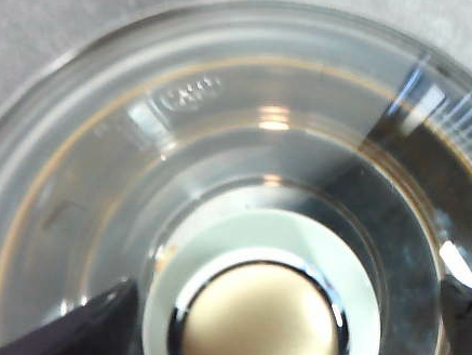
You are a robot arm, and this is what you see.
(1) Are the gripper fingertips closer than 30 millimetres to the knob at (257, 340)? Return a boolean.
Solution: True
